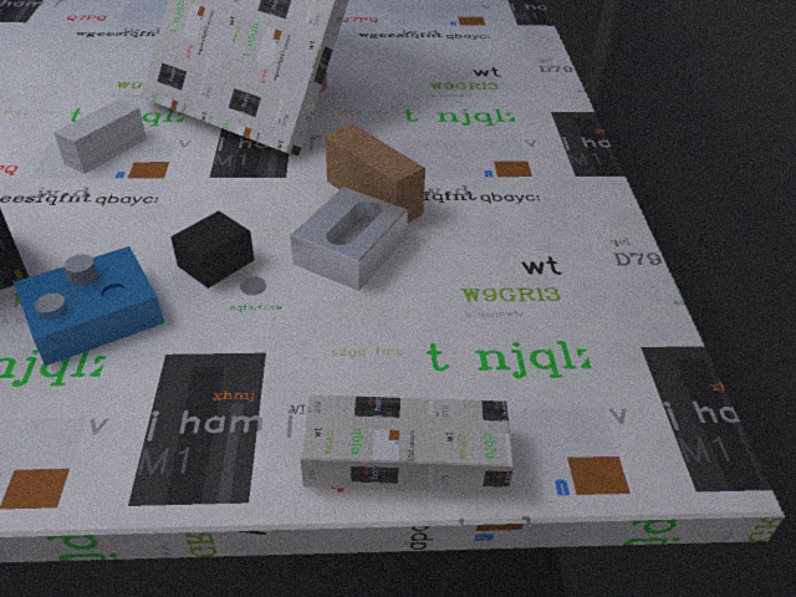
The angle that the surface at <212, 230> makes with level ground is 0°.
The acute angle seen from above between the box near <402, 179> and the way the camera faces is 43°.
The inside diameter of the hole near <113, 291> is 16 mm.
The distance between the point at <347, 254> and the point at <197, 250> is 102 mm.
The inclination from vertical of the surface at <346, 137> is 90°.
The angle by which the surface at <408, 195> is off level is 90°.
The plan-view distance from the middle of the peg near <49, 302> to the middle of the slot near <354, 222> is 208 mm.
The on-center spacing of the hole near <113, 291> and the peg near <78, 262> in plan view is 27 mm.
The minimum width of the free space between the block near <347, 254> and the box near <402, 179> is 5 mm.
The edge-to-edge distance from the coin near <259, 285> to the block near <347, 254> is 27 mm.
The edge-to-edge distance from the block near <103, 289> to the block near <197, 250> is 27 mm.
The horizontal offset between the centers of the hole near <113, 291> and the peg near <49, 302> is 38 mm.
